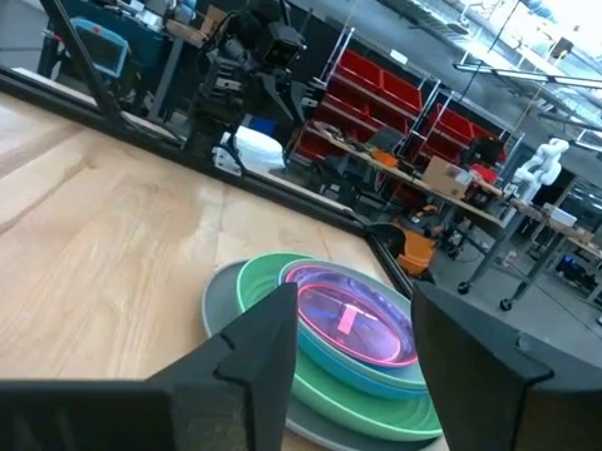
The lateral correction needed for the green plate at (x=394, y=420) is to the right.
To be in line with the grey plate at (x=321, y=431), the fingertips should slide 0.4 cm to the left.
Measured in the wrist cam image, the grey plate at (x=321, y=431)'s vertical distance from the end effector's aim line is 18.2 cm down.
The axial distance from the jaws to the green plate at (x=394, y=420) is 14.7 cm.
For the fingertips to be even with the grey plate at (x=321, y=431), the arm must advance 12.4 cm.
